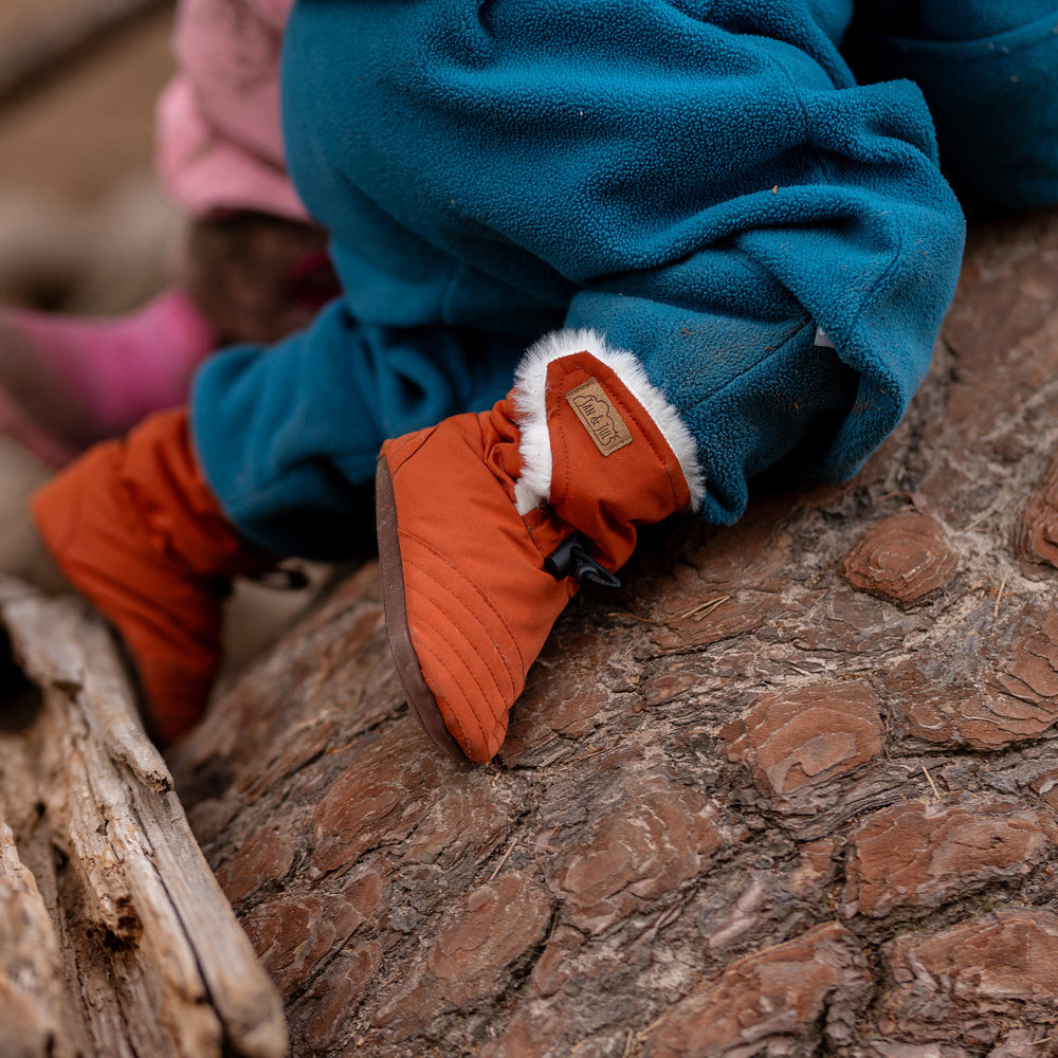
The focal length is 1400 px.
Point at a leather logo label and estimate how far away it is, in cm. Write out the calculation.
Location: (599, 417)
Endpoints: (579, 385), (620, 448)
Size in pixels = √((620 - 579)² + (448 - 385)²) = 75 px
Actual size ≈ 3.3 cm
Depth = focal length · actual size / size in pixels = 1400 · 3.3 / 75 = 61.6 cm
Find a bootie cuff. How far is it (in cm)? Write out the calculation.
Location: (536, 414)
Endpoints: (511, 395), (693, 437)
Size in pixels = √((693 - 511)² + (437 - 395)²) = 187 px
Actual size ≈ 8.3 cm
Depth = focal length · actual size / size in pixels = 1400 · 8.3 / 187 = 62.1 cm
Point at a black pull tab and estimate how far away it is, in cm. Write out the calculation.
Location: (579, 564)
Endpoints: (552, 551), (620, 585)
Size in pixels = √((620 - 552)² + (585 - 551)²) = 76 px
Actual size ≈ 3.4 cm
Depth = focal length · actual size / size in pixels = 1400 · 3.4 / 76 = 62.6 cm
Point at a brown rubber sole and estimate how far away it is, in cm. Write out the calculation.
Location: (400, 619)
Endpoints: (379, 460), (453, 759)
Size in pixels = √((453 - 379)² + (759 - 460)²) = 308 px
Actual size ≈ 13.0 cm
Depth = focal length · actual size / size in pixels = 1400 · 13.0 / 308 = 59.1 cm
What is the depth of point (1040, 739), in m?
0.596
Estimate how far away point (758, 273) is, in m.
0.610
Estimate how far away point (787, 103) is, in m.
0.600
